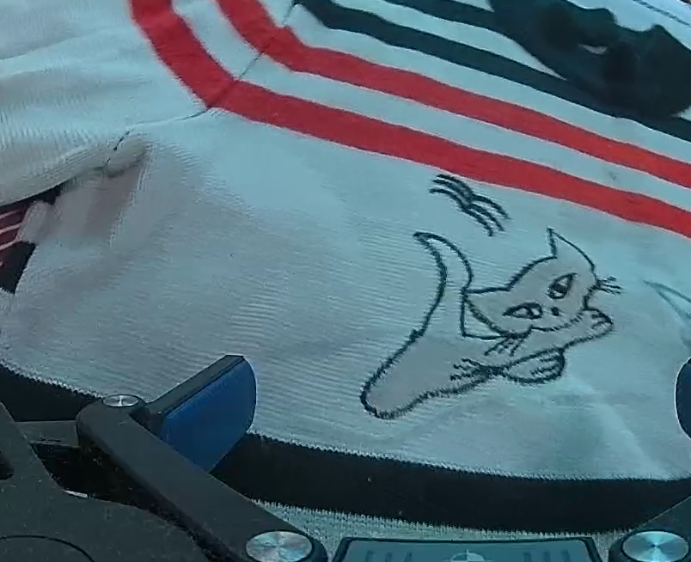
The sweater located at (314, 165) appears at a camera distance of twenty-two centimetres.
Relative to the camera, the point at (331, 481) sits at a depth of sixteen centimetres.
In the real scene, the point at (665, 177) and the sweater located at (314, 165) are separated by seventeen centimetres, point to point.
